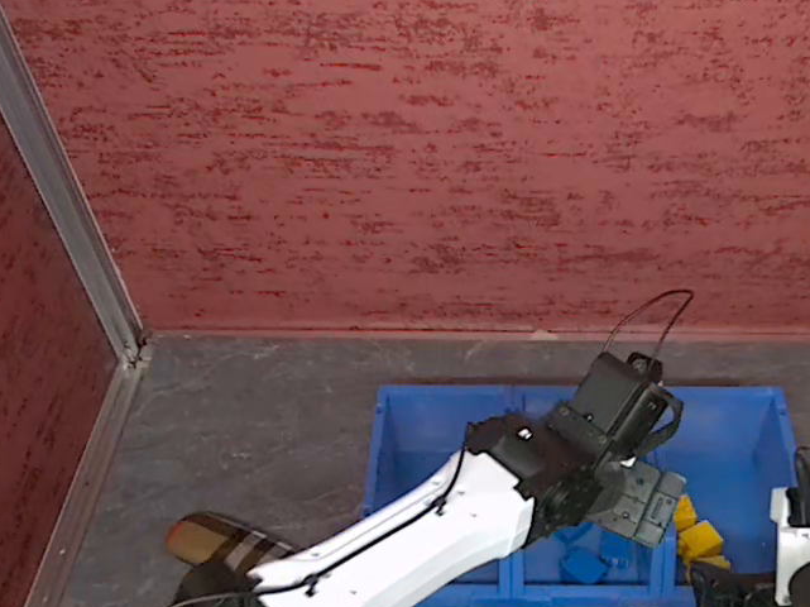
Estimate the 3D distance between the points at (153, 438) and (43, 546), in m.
0.18
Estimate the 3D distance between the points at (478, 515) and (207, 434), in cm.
68.4
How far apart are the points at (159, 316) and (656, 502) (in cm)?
80.7
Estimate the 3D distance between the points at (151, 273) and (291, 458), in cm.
32.0
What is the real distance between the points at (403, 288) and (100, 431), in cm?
44.2
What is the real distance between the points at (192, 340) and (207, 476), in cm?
23.8
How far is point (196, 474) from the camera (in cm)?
109.9
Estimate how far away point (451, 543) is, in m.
0.56
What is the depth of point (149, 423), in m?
1.16
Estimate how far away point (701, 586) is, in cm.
73.7
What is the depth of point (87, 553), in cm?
103.7
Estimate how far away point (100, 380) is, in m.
1.24
